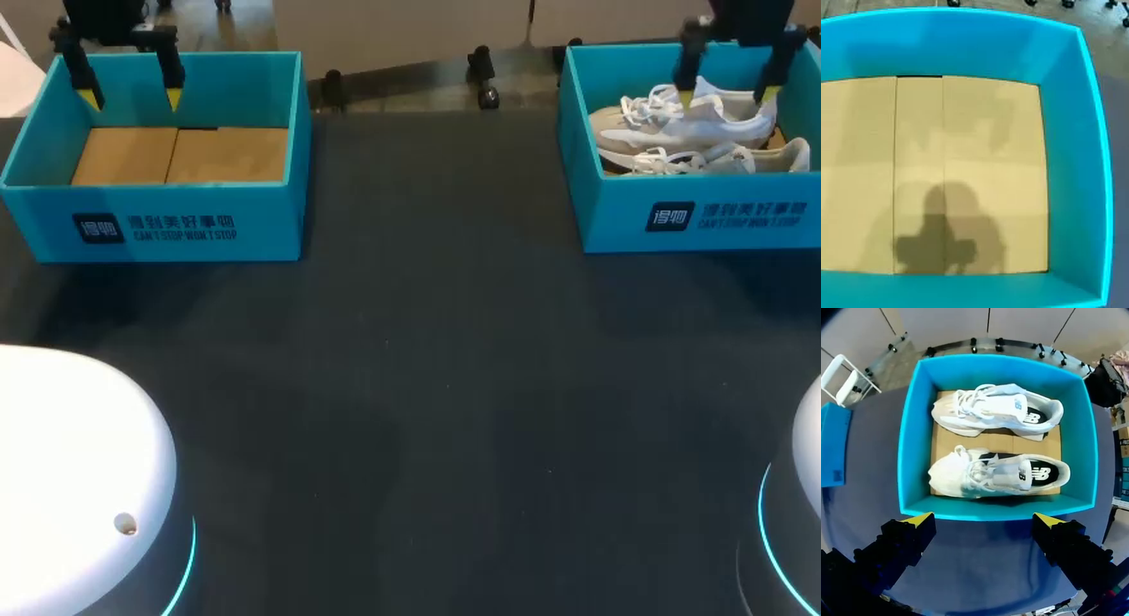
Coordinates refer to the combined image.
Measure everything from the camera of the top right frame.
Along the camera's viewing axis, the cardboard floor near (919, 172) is 33 cm out.
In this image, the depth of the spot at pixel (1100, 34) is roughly 154 cm.
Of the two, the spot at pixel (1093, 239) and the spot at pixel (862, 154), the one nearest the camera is the spot at pixel (1093, 239).
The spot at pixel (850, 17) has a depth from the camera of 23 cm.
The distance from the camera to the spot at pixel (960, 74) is 37 cm.
